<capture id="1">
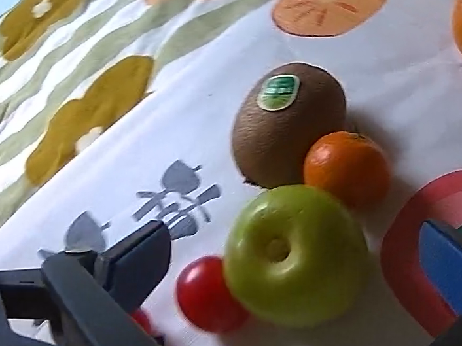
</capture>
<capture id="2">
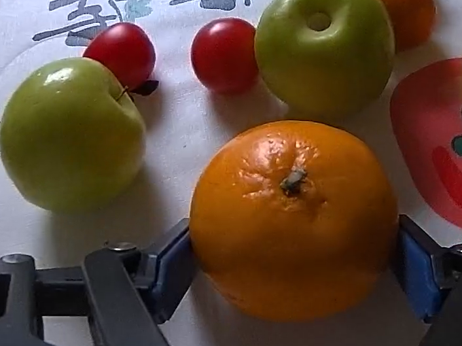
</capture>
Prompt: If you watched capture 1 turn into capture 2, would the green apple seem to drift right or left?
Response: Left.

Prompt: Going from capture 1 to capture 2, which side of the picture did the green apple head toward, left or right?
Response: Left.

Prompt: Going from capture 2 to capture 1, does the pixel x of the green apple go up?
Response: Yes.

